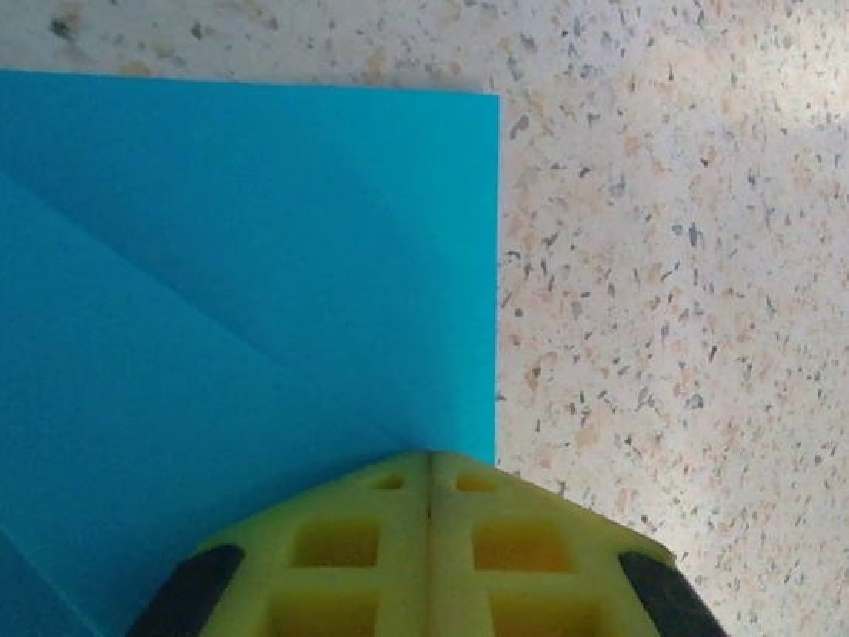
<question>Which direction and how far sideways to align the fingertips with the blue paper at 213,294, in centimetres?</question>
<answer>2.7 centimetres left.</answer>
